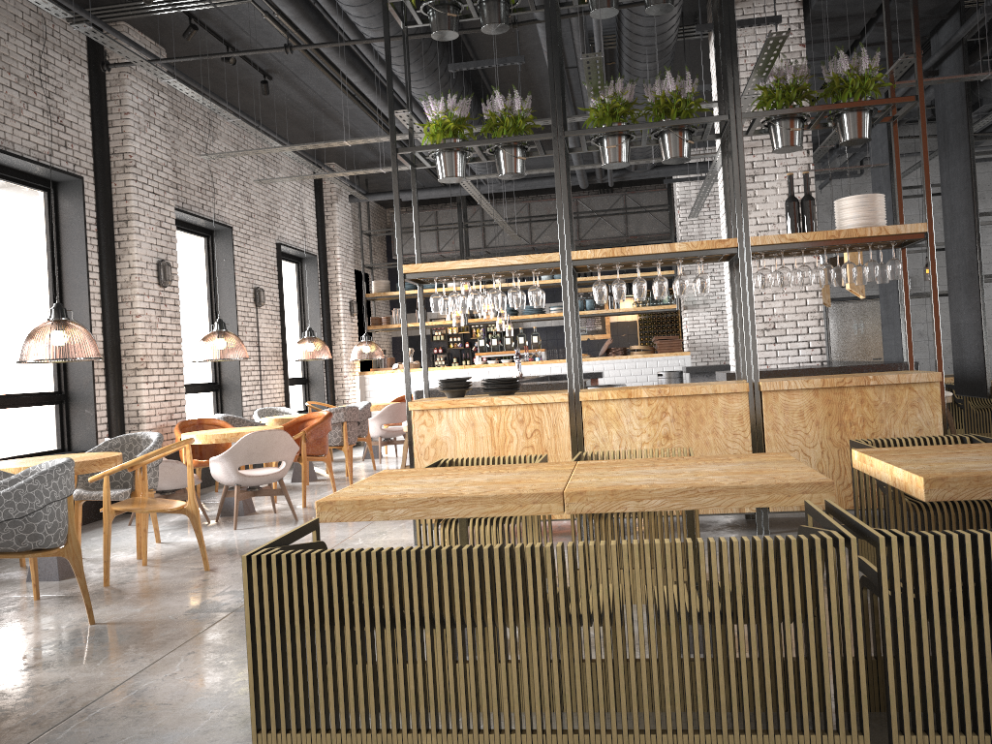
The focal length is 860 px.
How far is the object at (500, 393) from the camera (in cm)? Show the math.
Edge pixels: (481, 393), (517, 393)
Actual span ≈ 26.4 cm
Apparent span = 517 − 481 = 36 px
Depth = focal length × actual span / apparent span = 860 × 26.4 / 36 = 630.7 cm
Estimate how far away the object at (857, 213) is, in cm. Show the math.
Edge pixels: (834, 214), (886, 213)
Actual span ≈ 36.3 cm
Apparent span = √((886 − 834)² + (214 − 213)²) = 52 px
Depth = focal length × actual span / apparent span = 860 × 36.3 / 52 = 600.3 cm
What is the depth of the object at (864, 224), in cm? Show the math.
Edge pixels: (834, 225), (886, 221)
Actual span ≈ 36.6 cm
Apparent span = √((886 − 834)² + (225 − 221)²) = 52 px
Depth = focal length × actual span / apparent span = 860 × 36.6 / 52 = 605.3 cm
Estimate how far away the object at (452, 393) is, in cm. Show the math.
Edge pixels: (441, 392), (467, 390)
Actual span ≈ 19.3 cm
Apparent span = √((467 − 441)² + (392 − 390)²) = 26 px
Depth = focal length × actual span / apparent span = 860 × 19.3 / 26 = 638.4 cm
